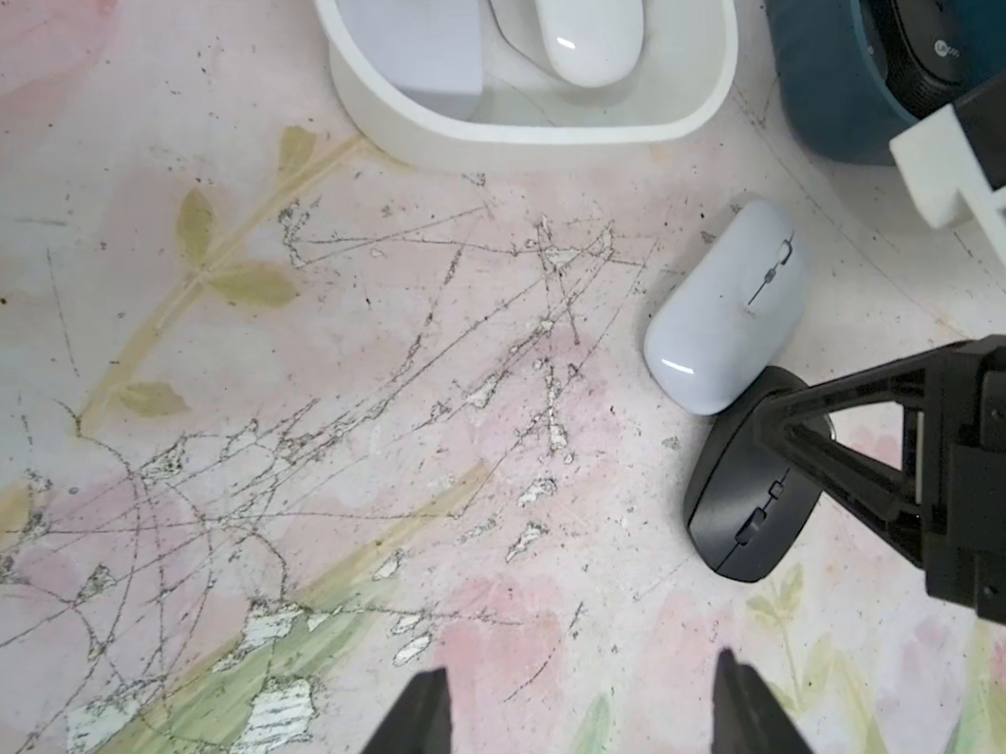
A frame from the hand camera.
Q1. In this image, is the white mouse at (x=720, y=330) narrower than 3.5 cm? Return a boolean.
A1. false

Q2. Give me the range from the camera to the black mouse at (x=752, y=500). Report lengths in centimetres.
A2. 28.6

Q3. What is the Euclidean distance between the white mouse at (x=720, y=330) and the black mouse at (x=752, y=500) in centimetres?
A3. 7.3

